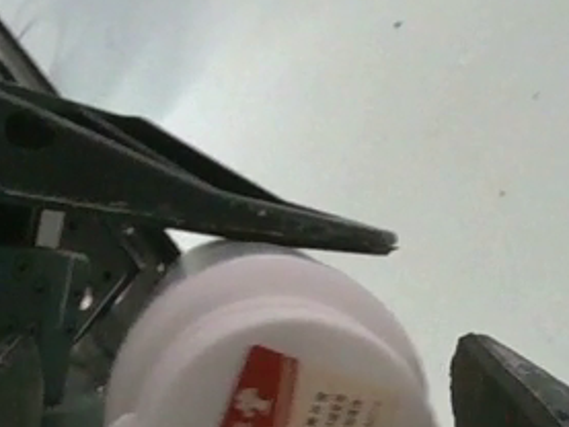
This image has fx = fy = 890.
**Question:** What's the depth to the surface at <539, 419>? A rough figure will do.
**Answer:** 11 centimeters.

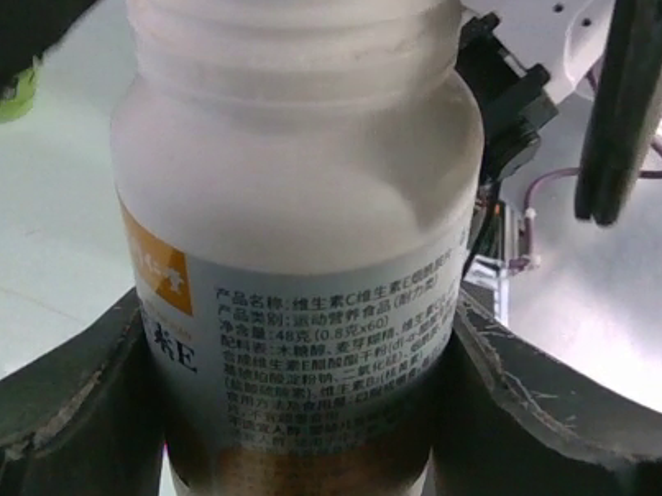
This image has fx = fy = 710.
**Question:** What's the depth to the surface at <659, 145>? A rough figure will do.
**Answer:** 75 centimeters.

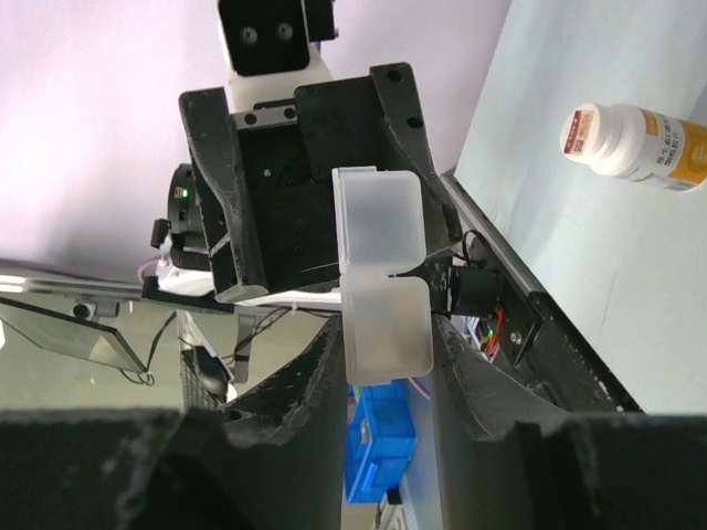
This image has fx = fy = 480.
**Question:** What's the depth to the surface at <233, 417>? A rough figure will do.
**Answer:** 7 centimeters.

